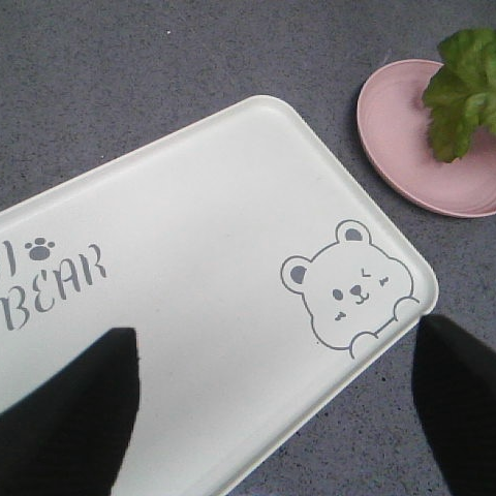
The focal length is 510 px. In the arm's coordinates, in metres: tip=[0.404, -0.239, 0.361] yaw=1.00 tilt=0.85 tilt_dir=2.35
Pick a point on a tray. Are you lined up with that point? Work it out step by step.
Tray: pixel (226, 240)
Where the gripper would land, going straight down: (168, 431)
Gap right in the picture ≈ 0.037 m
Gap up in the picture ≈ 0.153 m
Picture right, in the arm's axes = (cos(yaw), sin(yaw)) = (cos(1.00), sin(1.00)) = (0.540, 0.841)
Picture up, in the arm's axes = (-sin(yaw), cos(yaw)) = (-0.841, 0.540)
Move = gap right · picture right + gap up · picture up = 0.037 · (0.540, 0.841) + 0.153 · (-0.841, 0.540) = (-0.109, 0.114) m
New position = tip + move = (0.404, -0.239) + (-0.109, 0.114) = (0.295, -0.125) m
Distance to move = √((-0.109)² + 0.114²) = 0.158 m
Lined up (within 0.02 m)? 0.158 ≥ 0.02, so no
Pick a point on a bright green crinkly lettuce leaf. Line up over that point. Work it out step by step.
Bright green crinkly lettuce leaf: pixel (476, 90)
Where the gripper would land, going straight down: (168, 431)
Gap right in the picture ≈ 0.240 m
Gap up in the picture ≈ 0.283 m
Picture right, in the arm's axes = (cos(yaw), sin(yaw)) = (cos(1.00), sin(1.00)) = (0.540, 0.841)
Picture up, in the arm's axes = (-sin(yaw), cos(yaw)) = (-0.841, 0.540)
Move = gap right · picture right + gap up · picture up = 0.240 · (0.540, 0.841) + 0.283 · (-0.841, 0.540) = (-0.108, 0.355) m
New position = tip + move = (0.404, -0.239) + (-0.108, 0.355) = (0.296, 0.116) m
Distance to move = √((-0.108)² + 0.355²) = 0.371 m
Lined up to begin with (within 0.02 m)? 0.371 ≥ 0.02, so no
